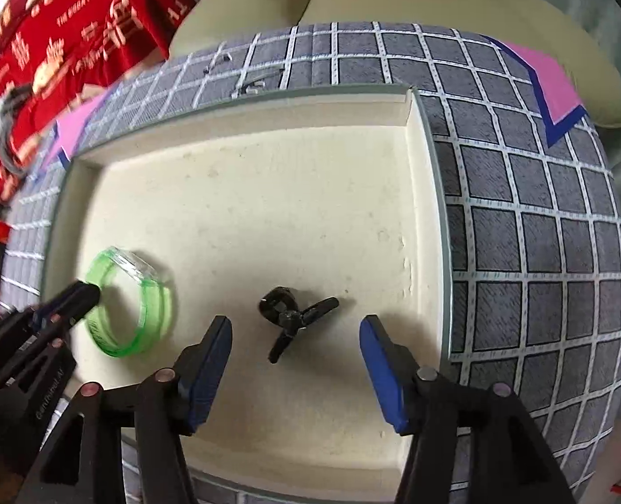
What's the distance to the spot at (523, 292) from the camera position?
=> Looks like 11.9 centimeters.
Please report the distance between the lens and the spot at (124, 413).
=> The camera is 5.7 centimeters from the spot at (124, 413).
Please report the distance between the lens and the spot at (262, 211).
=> That's 15.2 centimeters.
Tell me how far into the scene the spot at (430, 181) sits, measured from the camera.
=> Approximately 11.4 centimeters.
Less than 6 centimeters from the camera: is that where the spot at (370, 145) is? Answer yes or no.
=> no
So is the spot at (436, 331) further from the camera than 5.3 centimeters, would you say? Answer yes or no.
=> yes
